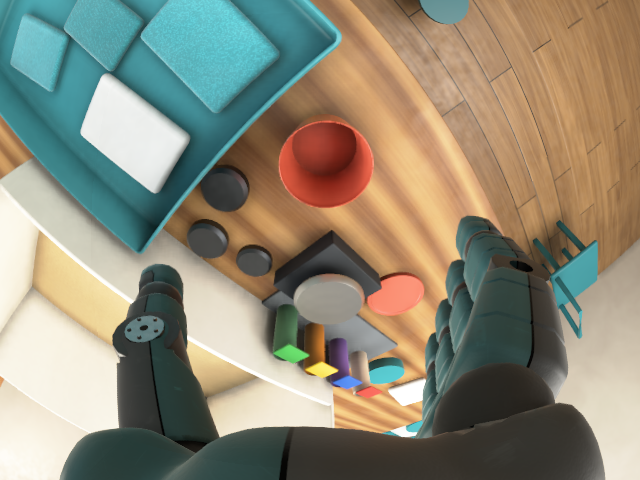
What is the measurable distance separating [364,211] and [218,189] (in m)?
0.182

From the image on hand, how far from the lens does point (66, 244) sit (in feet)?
0.776

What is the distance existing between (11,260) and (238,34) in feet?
1.649

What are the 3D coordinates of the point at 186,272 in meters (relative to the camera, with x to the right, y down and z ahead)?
(-0.182, 0.044, 0.369)

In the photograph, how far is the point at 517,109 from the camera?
911mm

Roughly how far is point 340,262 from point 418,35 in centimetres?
88.5

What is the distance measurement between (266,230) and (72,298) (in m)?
0.497

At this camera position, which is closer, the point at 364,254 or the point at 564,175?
the point at 364,254

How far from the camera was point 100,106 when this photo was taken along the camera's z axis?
0.239 metres

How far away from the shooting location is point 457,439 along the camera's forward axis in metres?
0.033

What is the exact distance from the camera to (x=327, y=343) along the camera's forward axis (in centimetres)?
52.6

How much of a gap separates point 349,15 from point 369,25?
2.3 centimetres

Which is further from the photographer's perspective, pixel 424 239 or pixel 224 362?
pixel 224 362

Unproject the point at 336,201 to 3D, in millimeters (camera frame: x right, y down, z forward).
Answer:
(17, -39, 293)

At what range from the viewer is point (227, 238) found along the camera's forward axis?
0.381 m

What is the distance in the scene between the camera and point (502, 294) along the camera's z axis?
2.65 inches

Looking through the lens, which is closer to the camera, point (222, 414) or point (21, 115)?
point (21, 115)

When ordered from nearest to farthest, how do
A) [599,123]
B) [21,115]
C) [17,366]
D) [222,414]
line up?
[21,115], [17,366], [222,414], [599,123]

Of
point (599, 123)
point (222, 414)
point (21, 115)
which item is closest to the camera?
point (21, 115)

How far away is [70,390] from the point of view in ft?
1.366

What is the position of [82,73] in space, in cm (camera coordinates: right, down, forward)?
(-28.3, -19.9, 22.5)

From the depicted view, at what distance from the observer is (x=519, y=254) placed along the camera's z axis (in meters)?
0.097

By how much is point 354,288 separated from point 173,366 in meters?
0.287
